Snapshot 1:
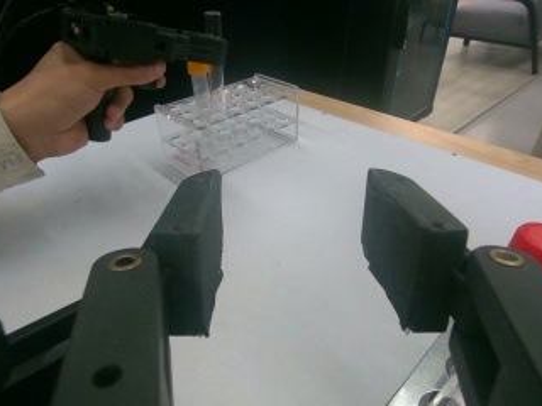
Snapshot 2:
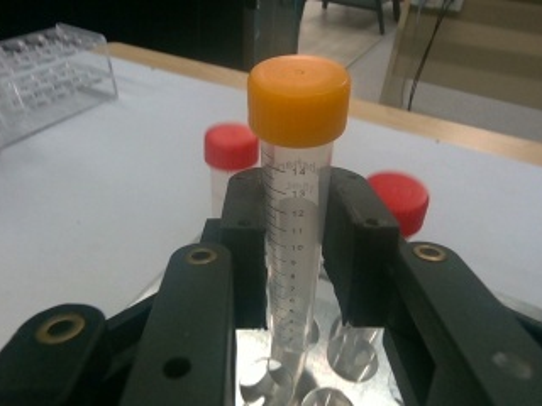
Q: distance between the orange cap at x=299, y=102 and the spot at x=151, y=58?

roughly 63.3 centimetres

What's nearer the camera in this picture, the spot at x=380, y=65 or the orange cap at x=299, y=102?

the orange cap at x=299, y=102

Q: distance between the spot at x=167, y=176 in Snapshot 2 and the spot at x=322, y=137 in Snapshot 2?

roughly 28.6 centimetres

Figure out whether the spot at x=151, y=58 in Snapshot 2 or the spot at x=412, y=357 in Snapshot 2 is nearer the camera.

the spot at x=412, y=357 in Snapshot 2

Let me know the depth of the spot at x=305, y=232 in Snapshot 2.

roughly 9.0 centimetres

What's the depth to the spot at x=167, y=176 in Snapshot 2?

roughly 33.8 centimetres

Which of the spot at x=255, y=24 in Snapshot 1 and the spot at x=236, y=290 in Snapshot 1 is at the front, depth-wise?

the spot at x=236, y=290 in Snapshot 1

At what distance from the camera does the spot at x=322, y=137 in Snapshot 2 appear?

roughly 7.2 centimetres

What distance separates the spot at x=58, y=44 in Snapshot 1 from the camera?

roughly 29.3 centimetres

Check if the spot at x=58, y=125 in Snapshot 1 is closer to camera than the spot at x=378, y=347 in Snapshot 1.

no

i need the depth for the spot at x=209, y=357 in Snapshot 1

roughly 24.3 centimetres

